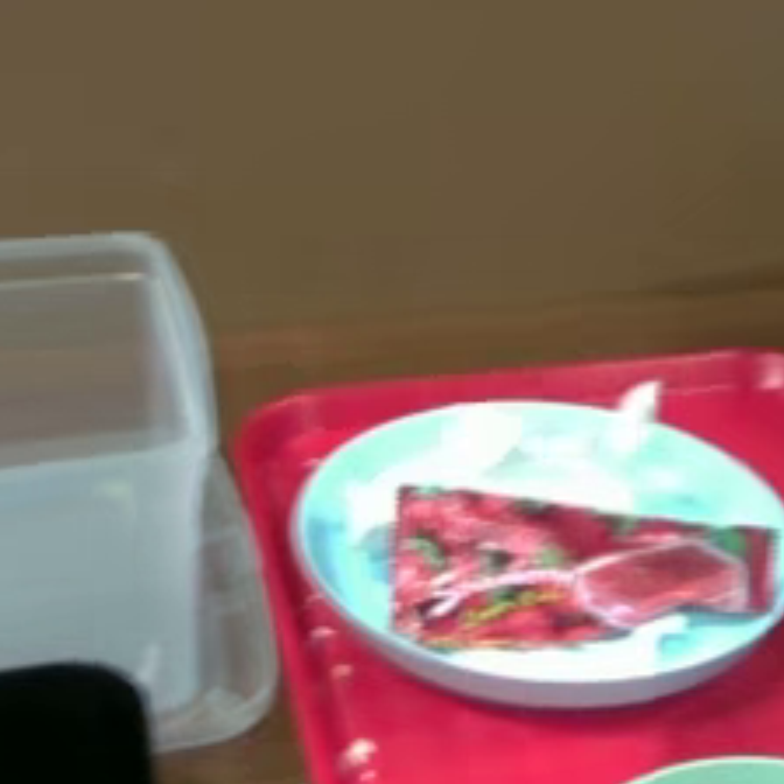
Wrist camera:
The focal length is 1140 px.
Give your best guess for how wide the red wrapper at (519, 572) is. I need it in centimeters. Approx. 5 centimeters
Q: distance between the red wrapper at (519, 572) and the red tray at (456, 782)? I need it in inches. Approx. 3 inches
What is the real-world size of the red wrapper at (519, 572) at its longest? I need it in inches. Approx. 5 inches
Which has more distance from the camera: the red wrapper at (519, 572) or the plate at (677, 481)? The plate
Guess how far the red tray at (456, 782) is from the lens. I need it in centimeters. Approx. 33 centimeters
